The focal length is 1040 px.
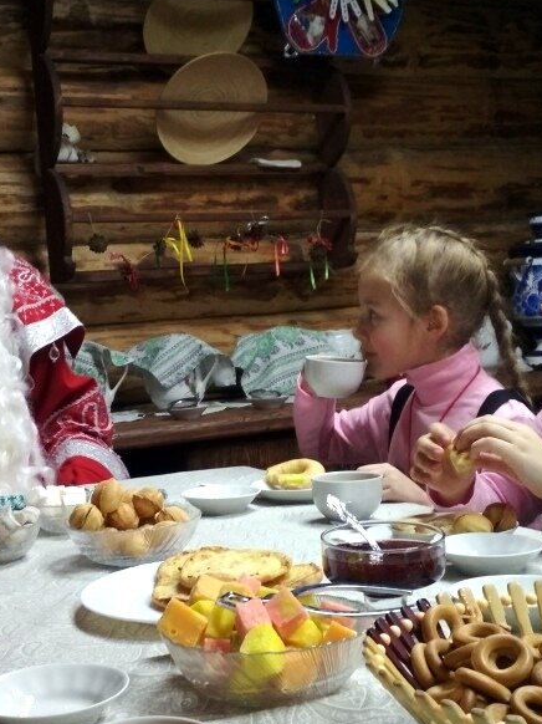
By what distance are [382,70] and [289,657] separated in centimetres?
363

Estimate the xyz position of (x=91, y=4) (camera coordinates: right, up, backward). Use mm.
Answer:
(-616, 1216, -3616)

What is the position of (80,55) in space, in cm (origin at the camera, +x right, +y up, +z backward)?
(-63, 100, -347)

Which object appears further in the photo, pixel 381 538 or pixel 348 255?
pixel 348 255

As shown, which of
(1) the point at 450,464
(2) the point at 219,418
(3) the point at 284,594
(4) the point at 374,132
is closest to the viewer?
(3) the point at 284,594

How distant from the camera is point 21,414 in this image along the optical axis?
2592 mm

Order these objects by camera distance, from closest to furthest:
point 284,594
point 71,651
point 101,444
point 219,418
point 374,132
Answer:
point 284,594
point 71,651
point 101,444
point 219,418
point 374,132

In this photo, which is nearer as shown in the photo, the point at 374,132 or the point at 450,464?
the point at 450,464

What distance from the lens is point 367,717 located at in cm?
93

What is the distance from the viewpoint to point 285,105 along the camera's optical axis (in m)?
3.79

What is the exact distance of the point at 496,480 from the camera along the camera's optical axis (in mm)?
1971

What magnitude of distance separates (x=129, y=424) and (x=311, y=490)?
1.57 meters

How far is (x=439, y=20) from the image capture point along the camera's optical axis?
4382 mm

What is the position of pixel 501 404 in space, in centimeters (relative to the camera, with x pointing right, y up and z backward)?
(49, -9, -226)

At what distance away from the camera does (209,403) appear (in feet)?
12.1

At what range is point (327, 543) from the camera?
126 cm

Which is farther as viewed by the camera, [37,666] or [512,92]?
[512,92]

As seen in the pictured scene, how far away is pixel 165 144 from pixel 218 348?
0.75 metres

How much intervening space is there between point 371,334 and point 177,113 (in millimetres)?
1556

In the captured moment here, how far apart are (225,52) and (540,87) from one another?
163 cm

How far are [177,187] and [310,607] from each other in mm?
2930

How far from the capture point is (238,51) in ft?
12.7

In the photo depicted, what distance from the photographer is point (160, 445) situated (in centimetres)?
335
